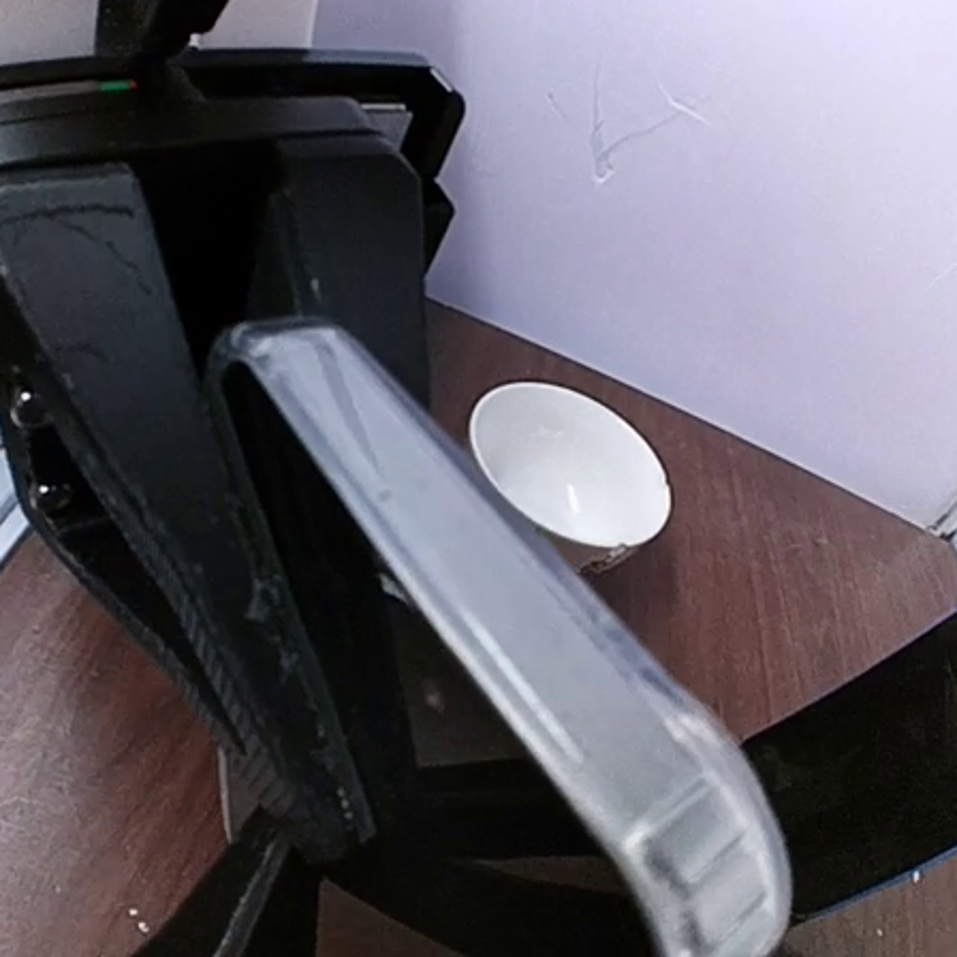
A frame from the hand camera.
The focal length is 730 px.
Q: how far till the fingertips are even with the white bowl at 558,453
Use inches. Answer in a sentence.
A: Depth-wise, along the approach, the white bowl at 558,453 lies in front of the fingers by 13 in.
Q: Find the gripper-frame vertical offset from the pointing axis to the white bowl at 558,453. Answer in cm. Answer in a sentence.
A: The up/down offset of the white bowl at 558,453 from the tool axis, in the gripper frame, is 9 cm down.
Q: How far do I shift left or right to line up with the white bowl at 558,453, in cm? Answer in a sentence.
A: The lateral offset of the white bowl at 558,453 from the gripper fingertips is 6 cm to the right.
